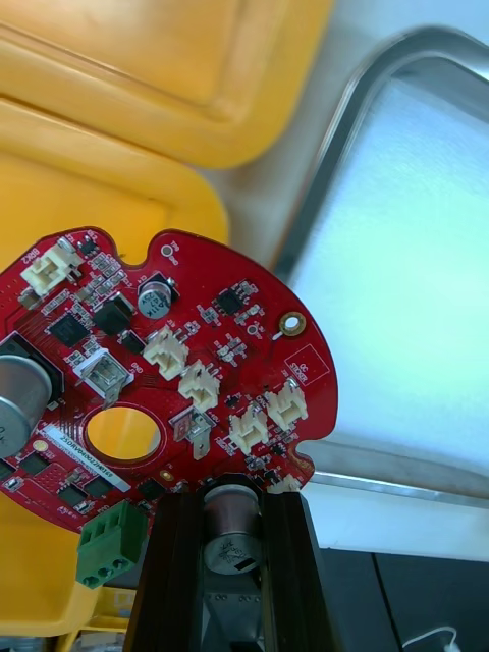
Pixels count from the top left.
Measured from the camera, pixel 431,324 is 0.264 metres away.
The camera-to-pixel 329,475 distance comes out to 0.284 metres.
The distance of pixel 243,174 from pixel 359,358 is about 0.142 metres.
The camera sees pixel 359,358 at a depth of 0.268 metres.
